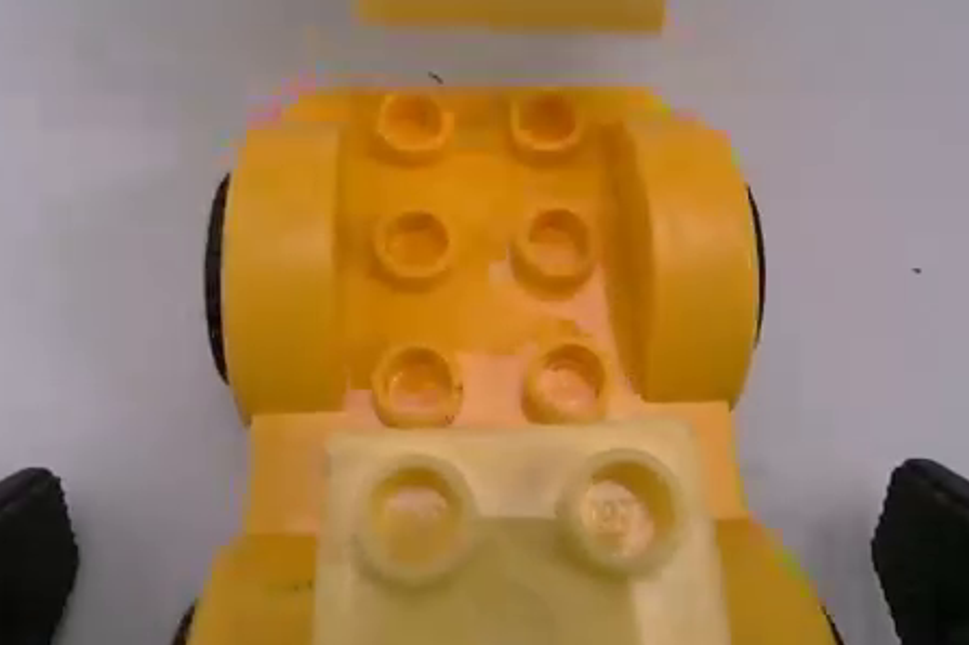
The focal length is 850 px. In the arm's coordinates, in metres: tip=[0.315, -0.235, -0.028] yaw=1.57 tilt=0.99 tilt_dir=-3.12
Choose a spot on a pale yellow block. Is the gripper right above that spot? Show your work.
Pale yellow block: pixel (522, 600)
Spot straight below the gripper: (477, 513)
Offset right in the picture ≈ 0.004 m
Offset up in the picture ≈ -0.012 m
Picture right, in the arm's axes = (cos(yaw), sin(yaw)) = (cos(1.57), sin(1.57)) = (0.001, 1.000)
Picture up, in the arm's axes = (-sin(yaw), cos(yaw)) = (-1.000, 0.001)
Move = offset right × picture right + offset up × picture up = 0.004 × (0.001, 1.000) + (-0.012) × (-1.000, 0.001) = (0.012, 0.004) m
Goal = tip + move = (0.315, -0.235) + (0.012, 0.004) = (0.327, -0.231) m
Distance to move = √(0.012² + 0.004²) = 0.013 m
Lined up (within 0.02 m)? 0.013 < 0.02, so yes
